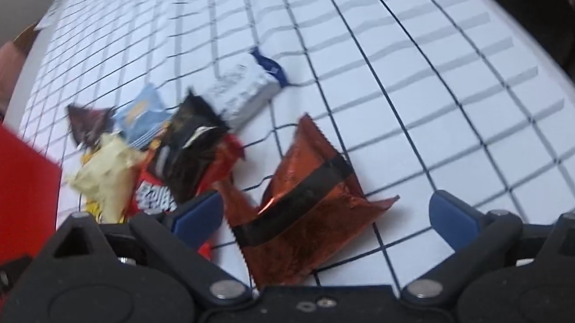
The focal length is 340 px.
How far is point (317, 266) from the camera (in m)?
0.198
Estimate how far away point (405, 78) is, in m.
0.265
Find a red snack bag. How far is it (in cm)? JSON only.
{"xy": [313, 207], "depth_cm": 17.7}
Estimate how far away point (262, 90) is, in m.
0.273
